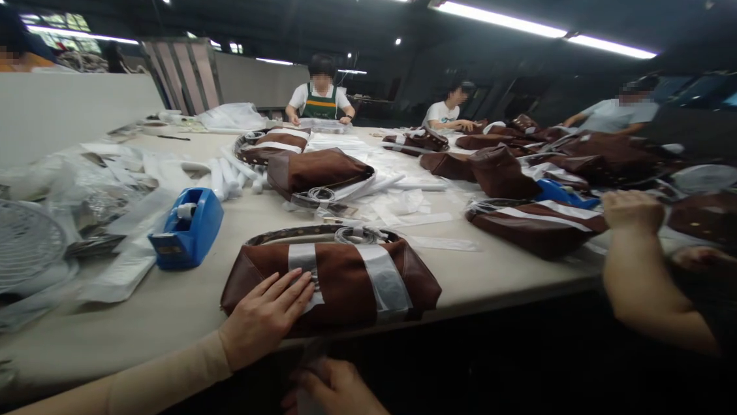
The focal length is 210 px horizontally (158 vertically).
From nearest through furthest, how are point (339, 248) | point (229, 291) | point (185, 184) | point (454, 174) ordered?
point (229, 291), point (339, 248), point (185, 184), point (454, 174)

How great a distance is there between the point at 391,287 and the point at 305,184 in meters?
0.394

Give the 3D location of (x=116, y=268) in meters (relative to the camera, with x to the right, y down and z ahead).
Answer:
(-0.406, 0.132, 0.270)

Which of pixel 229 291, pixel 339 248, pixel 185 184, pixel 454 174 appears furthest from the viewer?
pixel 454 174

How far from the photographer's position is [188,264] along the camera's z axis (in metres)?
0.326

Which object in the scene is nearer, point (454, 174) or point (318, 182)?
point (318, 182)

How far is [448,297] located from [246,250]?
0.386 metres

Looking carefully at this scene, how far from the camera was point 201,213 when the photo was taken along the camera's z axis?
1.224 ft

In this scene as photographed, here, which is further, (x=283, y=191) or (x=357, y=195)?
(x=357, y=195)

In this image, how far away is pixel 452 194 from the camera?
34.08 inches

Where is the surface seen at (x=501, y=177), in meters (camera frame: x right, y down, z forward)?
(0.467, -0.143, 0.861)

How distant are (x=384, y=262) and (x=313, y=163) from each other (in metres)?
0.418

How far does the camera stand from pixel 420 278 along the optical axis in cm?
35.2

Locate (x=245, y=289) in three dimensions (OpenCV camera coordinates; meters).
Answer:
(-0.181, 0.162, 0.281)

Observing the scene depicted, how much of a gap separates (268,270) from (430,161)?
0.933 m

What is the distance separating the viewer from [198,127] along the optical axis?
3.533ft

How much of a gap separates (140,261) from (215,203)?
0.682 feet

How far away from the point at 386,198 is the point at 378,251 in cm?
37.3

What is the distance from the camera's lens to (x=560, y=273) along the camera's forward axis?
0.573 meters

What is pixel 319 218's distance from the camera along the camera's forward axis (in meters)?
0.504

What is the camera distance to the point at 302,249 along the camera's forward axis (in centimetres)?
35.3

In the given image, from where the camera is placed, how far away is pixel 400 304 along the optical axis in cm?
31.3

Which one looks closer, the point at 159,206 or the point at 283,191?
the point at 159,206
